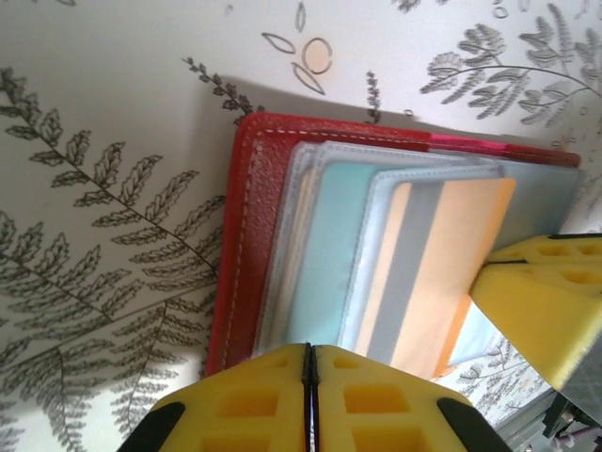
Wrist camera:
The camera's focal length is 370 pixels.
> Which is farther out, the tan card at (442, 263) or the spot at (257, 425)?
The tan card at (442, 263).
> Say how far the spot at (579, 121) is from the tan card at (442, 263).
About 0.096 m.
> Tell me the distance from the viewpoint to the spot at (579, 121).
About 0.153 m.
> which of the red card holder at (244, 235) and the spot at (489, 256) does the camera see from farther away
The spot at (489, 256).
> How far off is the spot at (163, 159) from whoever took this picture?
About 0.072 m.
